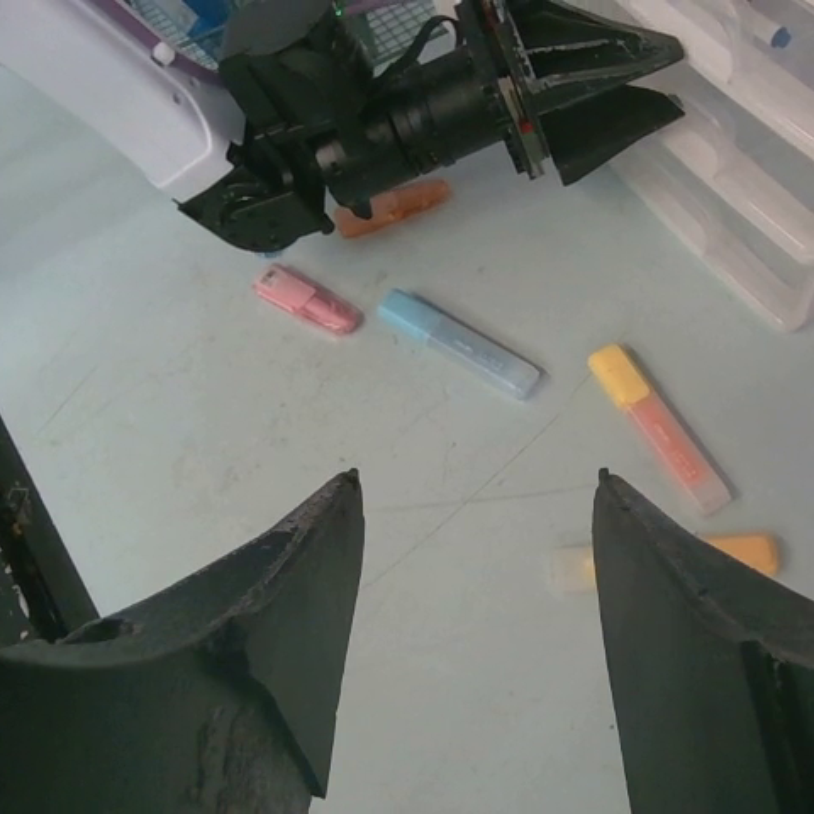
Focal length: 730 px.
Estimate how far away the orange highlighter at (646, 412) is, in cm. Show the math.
Actual span ≈ 11.4 cm
Edge pixels: (599, 351), (721, 508)
Apparent span = √((721 − 599)² + (508 − 351)²) = 199 px
Distance from the camera = focal length × actual span / apparent span = 730 × 11.4 / 199 = 41.8 cm
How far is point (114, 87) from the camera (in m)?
0.37
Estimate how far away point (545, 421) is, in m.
0.44
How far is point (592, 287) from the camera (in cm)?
48.2
